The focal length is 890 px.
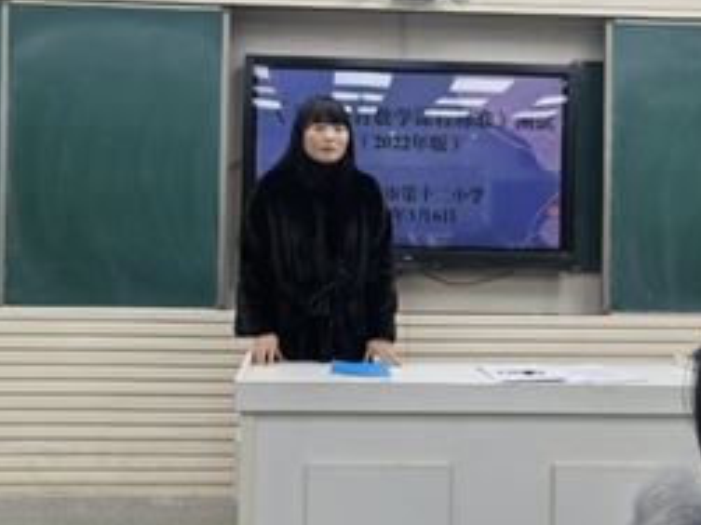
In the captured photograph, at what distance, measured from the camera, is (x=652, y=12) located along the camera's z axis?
165 inches

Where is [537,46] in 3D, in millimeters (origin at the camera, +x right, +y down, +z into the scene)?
(934, -1082, 4337)

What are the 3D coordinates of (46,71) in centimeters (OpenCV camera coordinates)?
(-141, -90, 411)

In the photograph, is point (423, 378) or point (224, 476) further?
point (224, 476)

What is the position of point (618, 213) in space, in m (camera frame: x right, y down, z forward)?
(1.30, -0.24, 4.24)

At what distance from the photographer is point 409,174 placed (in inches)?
167

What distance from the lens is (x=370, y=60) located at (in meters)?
4.19

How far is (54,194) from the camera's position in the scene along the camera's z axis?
414cm

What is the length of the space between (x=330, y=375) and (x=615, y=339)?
2.10m

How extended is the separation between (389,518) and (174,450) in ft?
6.30

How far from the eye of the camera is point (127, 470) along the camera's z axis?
13.8 feet

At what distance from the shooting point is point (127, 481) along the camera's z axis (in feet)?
13.8

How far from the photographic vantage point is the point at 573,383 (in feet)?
8.34

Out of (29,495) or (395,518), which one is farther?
(29,495)

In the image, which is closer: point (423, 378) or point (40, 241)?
point (423, 378)

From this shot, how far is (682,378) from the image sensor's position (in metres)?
2.67

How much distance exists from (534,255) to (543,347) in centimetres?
44

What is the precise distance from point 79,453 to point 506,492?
2365 mm

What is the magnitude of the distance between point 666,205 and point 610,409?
78.3 inches

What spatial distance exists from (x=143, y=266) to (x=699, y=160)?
106 inches

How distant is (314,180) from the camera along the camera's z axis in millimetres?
3183
